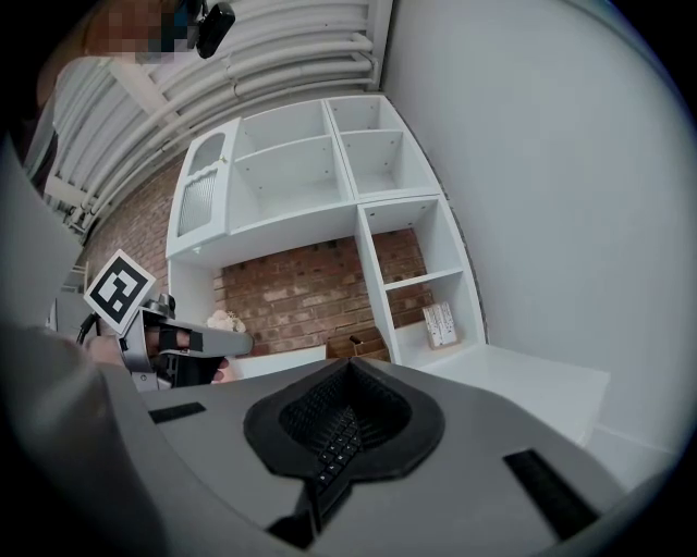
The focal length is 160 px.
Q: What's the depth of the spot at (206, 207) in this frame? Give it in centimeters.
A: 43.1 cm.
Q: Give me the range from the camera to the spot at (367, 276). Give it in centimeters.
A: 57.8 cm.
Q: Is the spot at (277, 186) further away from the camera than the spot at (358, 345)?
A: Yes.
